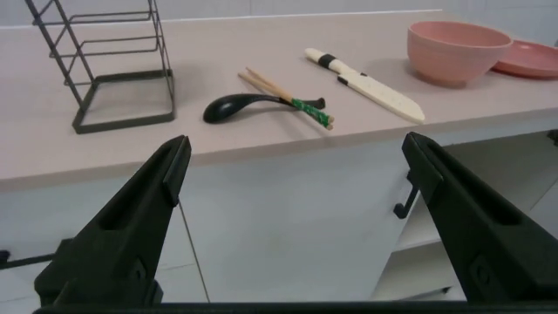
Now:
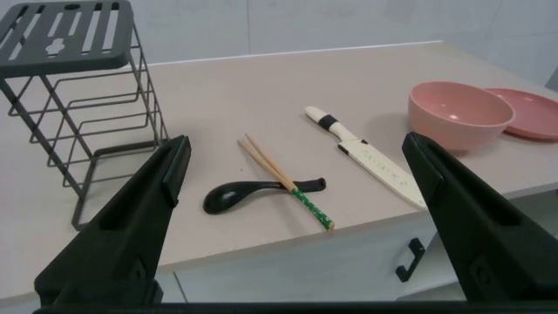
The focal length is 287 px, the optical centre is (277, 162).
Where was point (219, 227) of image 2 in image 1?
[218, 133]
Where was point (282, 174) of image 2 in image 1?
[281, 92]
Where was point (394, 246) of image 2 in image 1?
[392, 174]
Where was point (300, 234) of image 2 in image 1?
[299, 138]
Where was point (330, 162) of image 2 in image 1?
[330, 90]
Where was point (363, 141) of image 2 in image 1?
[362, 74]
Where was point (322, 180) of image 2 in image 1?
[322, 99]
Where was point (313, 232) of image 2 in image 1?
[312, 137]
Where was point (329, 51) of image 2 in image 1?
[329, 15]
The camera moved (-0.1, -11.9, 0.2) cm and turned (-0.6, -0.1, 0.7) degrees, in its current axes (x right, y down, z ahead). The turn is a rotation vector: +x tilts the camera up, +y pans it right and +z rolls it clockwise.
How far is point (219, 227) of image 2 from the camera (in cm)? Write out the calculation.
Same point in image 1: (218, 133)
Lens distortion: small
Without the rotation = (218, 133) rotated by (0.6, 0.1, -0.7) degrees = (218, 131)
Disparity in y = 131 − 227 = -96 px
Pixels from centre = 131 − 162 = -31 px
Depth = (focal length × move down − pixels from centre × move ahead) ÷ disparity = (287 × (-11.9) − (-31) × 0.2) ÷ (-96) = (-3415.3 − (-6.2)) ÷ (-96) = -3409.1 ÷ (-96) = 35.5 cm
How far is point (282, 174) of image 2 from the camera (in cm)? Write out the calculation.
Same point in image 1: (281, 92)
Lens distortion: small
Without the rotation = (281, 92) rotated by (0.6, 0.1, -0.7) degrees = (281, 89)
Disparity in y = 89 − 174 = -85 px
Pixels from centre = 89 − 162 = -73 px
Depth = (focal length × move down − pixels from centre × move ahead) ÷ disparity = (287 × (-11.9) − (-73) × 0.2) ÷ (-85) = (-3415.3 − (-14.6)) ÷ (-85) = -3400.7 ÷ (-85) = 40.0 cm
